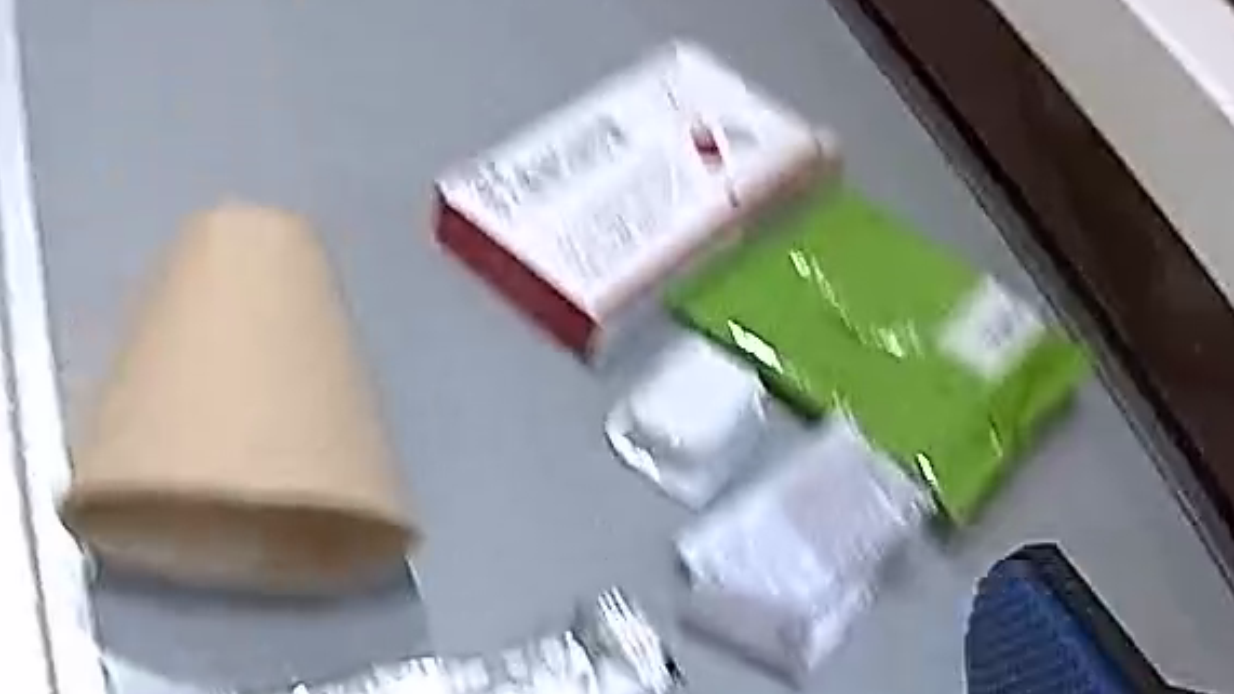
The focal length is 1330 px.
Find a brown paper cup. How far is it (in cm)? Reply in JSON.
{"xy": [236, 459], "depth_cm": 29.7}
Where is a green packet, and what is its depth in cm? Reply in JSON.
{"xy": [848, 312], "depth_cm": 41.0}
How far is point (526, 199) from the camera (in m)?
0.413
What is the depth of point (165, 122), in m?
0.447
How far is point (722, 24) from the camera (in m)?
0.534
